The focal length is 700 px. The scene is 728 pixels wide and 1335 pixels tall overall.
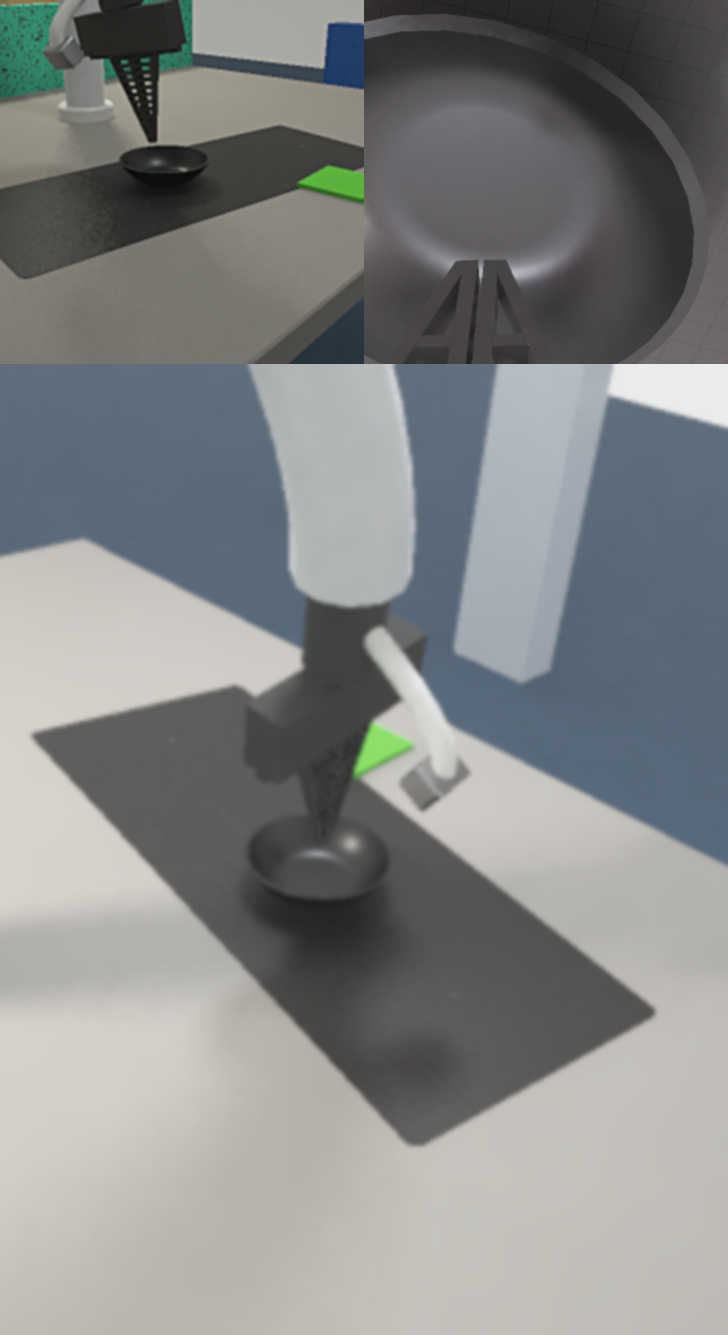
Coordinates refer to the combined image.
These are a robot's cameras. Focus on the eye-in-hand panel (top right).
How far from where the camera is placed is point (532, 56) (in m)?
0.135

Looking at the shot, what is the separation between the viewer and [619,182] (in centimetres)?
15.9

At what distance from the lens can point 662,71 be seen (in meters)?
0.150

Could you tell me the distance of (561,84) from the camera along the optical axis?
14.4 centimetres

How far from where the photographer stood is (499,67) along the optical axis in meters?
0.146

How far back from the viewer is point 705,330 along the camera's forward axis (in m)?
0.192
